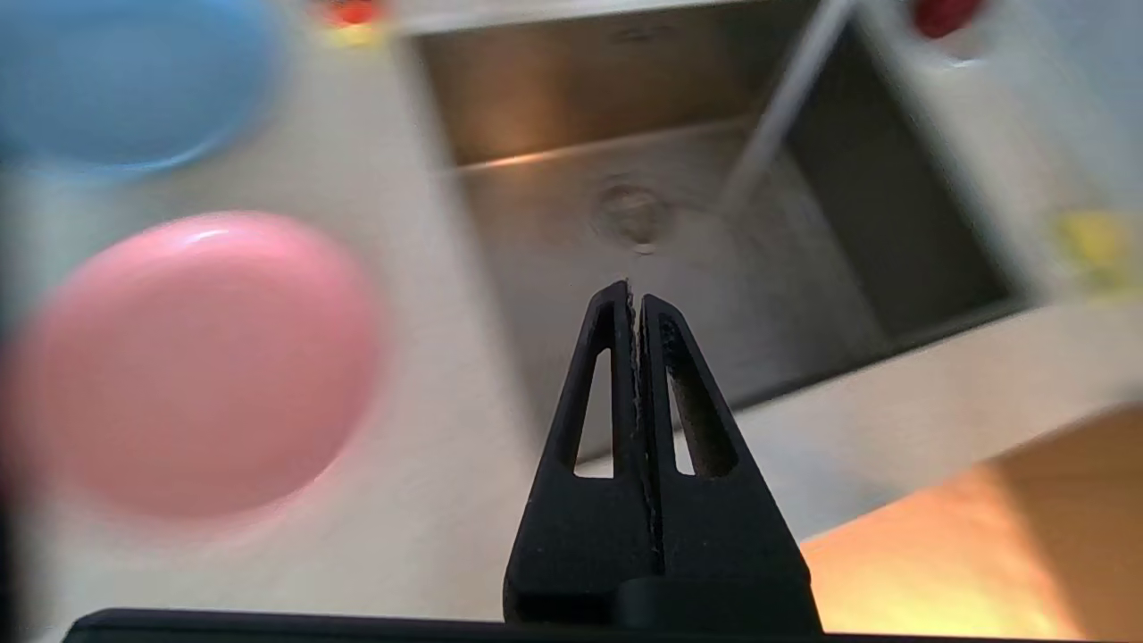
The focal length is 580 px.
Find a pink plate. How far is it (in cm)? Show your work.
Pixel: (196, 364)
Opposite edges: (186, 219), (207, 516)
Size in pixels = sqrt((207 - 186)^2 + (516 - 219)^2) = 298 px
Physical size: about 19.1 cm
Depth = focal length * physical size / size in pixels = 580 * 19.1 / 298 = 37.2 cm
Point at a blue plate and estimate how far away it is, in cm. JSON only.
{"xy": [137, 77], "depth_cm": 43.6}
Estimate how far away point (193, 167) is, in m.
0.419
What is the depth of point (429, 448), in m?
0.380
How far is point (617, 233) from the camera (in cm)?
71.2
